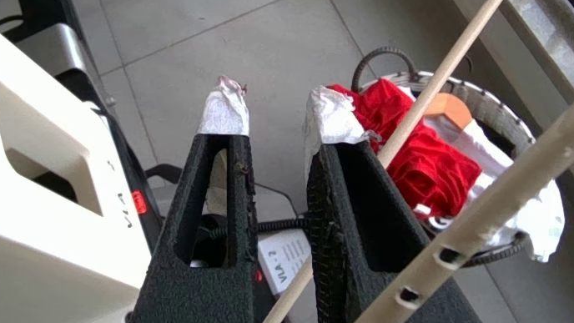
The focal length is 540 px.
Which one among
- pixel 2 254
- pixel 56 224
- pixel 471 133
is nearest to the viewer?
pixel 2 254

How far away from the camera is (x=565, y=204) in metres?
1.26

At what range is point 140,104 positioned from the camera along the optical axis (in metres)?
1.43

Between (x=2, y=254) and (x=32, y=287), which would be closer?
(x=2, y=254)

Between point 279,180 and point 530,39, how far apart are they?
619 millimetres

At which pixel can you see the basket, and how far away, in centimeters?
(500, 114), 99.8 centimeters

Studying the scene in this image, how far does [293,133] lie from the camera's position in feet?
4.48

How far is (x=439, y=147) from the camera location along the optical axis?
3.073 feet

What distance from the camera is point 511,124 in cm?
98.9

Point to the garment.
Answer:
[410,151]

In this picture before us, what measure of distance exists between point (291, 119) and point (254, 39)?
25.8 centimetres

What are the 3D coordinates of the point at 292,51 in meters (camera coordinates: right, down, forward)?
(0.012, -0.293, 1.437)

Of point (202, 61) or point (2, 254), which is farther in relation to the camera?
point (202, 61)

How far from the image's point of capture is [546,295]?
1.21 m

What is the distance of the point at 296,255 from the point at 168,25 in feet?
2.67

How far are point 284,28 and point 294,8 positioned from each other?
0.220 ft

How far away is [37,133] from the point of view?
335mm

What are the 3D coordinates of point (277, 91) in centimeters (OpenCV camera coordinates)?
(-2.8, -18.2, 140.7)

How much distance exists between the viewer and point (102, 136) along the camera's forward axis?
42.3cm
